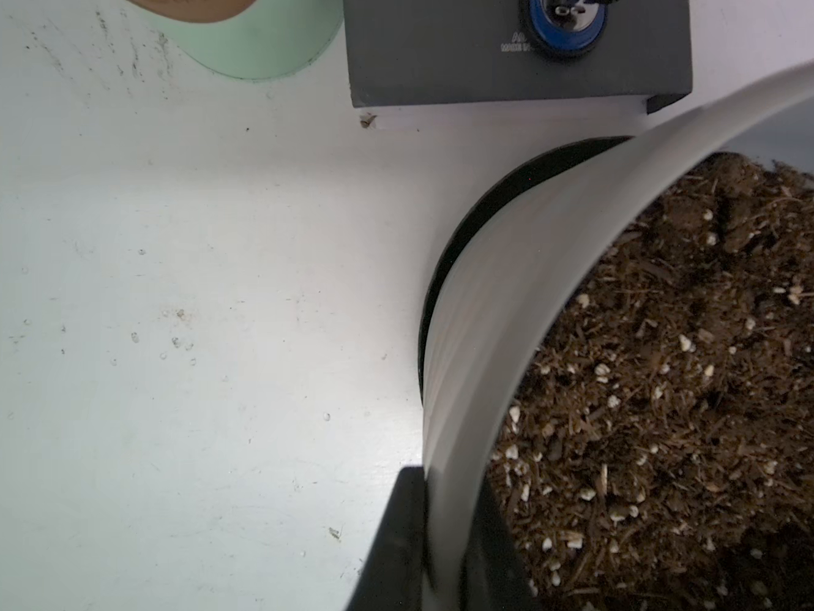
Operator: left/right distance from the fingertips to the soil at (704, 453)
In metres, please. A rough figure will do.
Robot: 0.09 m to the right.
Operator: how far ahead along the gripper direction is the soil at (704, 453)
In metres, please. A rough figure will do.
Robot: 0.04 m.
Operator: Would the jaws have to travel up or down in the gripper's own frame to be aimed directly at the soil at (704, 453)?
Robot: Down.
